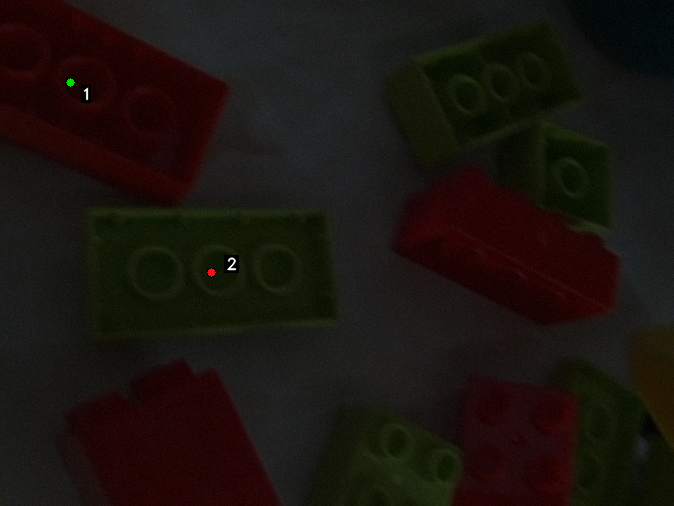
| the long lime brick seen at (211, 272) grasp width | 3.1 cm |
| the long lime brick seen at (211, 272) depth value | 20.3 cm |
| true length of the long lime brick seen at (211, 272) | 6.2 cm |
